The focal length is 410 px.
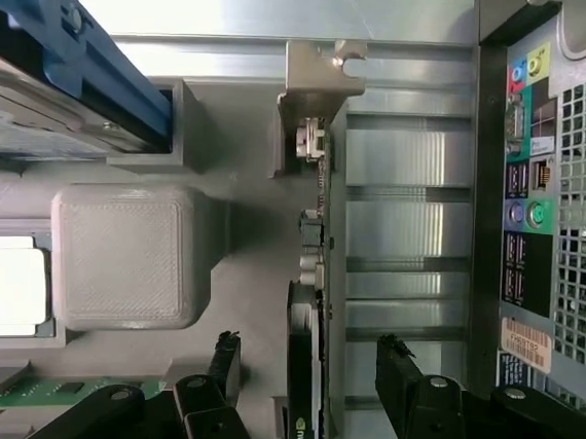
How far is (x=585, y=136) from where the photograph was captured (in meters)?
0.157

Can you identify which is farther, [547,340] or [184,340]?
[184,340]

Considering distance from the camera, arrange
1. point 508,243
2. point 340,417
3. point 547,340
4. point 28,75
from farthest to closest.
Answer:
1. point 340,417
2. point 508,243
3. point 547,340
4. point 28,75

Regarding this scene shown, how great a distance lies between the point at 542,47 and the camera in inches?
7.21

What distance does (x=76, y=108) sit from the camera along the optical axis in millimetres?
107

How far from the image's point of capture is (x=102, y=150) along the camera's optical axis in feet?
0.561

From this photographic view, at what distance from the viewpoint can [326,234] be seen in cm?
14.2

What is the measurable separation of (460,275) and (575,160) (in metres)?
0.090

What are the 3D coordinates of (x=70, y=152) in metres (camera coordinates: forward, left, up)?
(0.177, 0.098, 0.029)

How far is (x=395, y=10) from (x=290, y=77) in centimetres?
16.1

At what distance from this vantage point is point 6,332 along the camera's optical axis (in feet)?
0.655

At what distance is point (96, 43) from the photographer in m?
0.103

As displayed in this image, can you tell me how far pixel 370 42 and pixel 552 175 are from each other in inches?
4.58

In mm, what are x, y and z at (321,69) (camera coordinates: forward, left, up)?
(97, -7, 36)

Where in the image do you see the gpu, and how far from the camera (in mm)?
[315,270], 146 mm

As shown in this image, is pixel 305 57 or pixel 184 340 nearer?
pixel 305 57

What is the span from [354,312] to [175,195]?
0.564 ft

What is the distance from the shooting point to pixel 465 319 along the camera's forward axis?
8.82 inches
